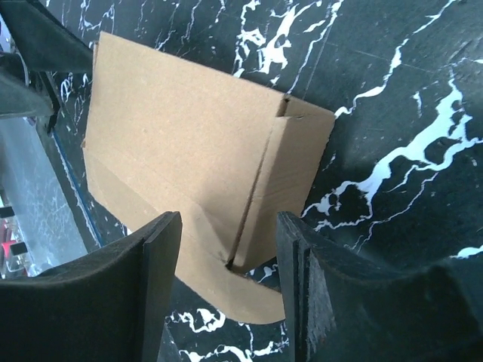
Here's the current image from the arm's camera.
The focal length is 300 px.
Which way is the cardboard seen at column 197, row 141, left or right of the gripper jaws?
a: left b: right
Answer: a
how far ahead of the gripper tips is the cardboard seen at column 197, row 141 along its axis
a: 3.9 cm b: 18.2 cm c: 1.8 cm d: 8.4 cm
Answer: a
